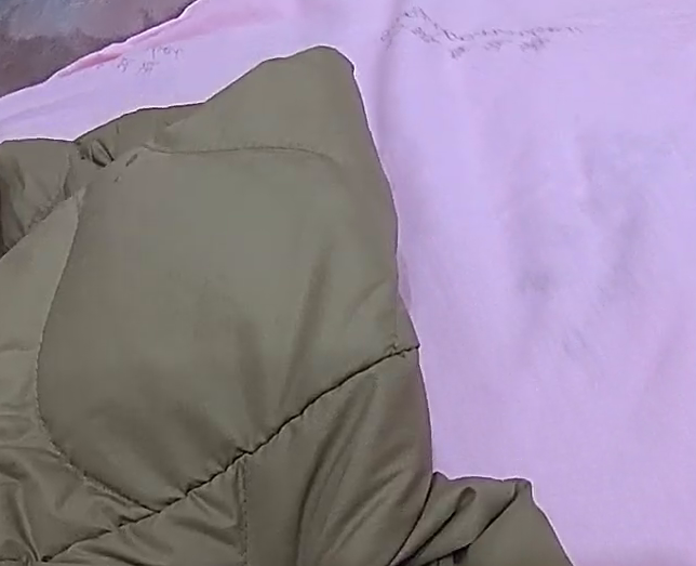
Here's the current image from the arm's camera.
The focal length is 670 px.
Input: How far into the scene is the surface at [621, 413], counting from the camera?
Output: Close to 4.4in.
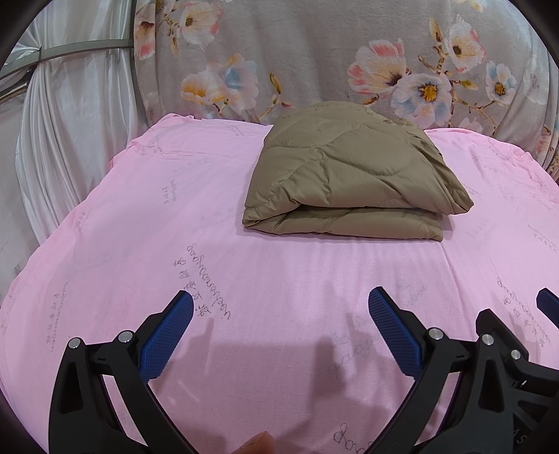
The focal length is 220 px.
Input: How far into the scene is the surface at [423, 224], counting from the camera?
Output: Close to 7.5in.
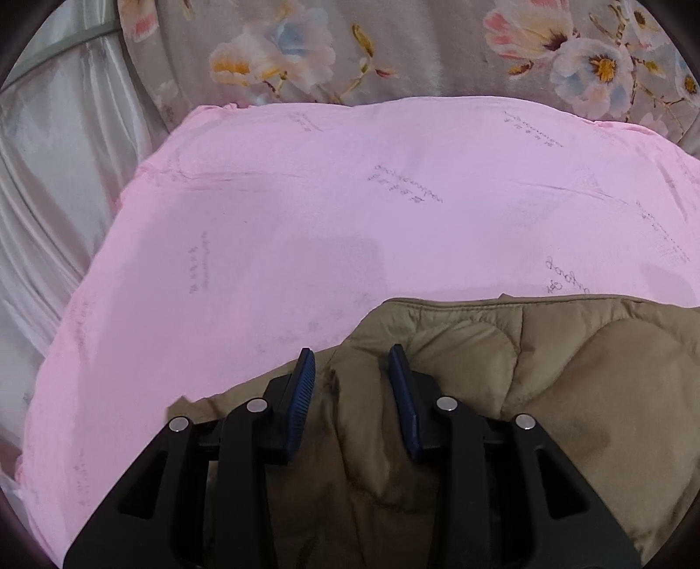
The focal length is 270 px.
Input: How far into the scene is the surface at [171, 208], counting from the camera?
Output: Close to 12.0in.
